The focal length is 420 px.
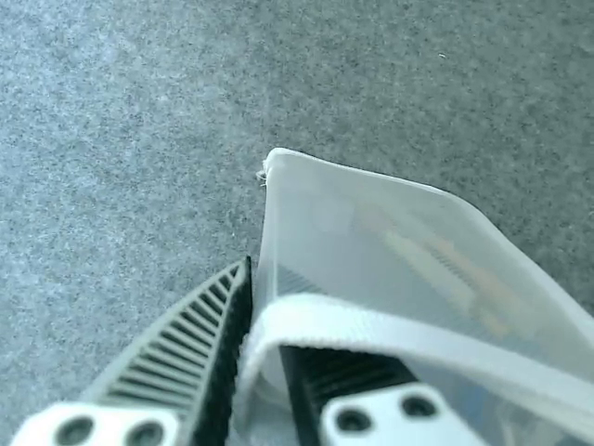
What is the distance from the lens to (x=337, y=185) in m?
0.254

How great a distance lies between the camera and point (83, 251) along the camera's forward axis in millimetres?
246

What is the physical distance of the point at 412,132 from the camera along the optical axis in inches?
10.65

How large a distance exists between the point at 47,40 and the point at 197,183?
133 mm

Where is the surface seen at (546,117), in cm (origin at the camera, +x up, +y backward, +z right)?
(7.3, -27.8, 16.5)

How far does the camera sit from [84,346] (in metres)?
0.237

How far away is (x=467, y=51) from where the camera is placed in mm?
282

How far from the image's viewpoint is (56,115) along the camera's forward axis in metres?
0.257

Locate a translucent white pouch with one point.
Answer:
(398, 259)

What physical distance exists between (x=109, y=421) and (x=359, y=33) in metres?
0.274

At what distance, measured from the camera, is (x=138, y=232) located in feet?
0.818

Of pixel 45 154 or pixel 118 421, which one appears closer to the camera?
pixel 118 421

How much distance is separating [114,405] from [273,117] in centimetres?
21.5

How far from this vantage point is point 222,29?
0.274 m

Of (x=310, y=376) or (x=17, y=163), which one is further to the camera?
(x=17, y=163)

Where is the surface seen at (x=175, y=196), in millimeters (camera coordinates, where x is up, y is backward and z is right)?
(19, -254, -74)

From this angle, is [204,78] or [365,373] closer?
[365,373]

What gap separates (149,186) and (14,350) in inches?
4.65
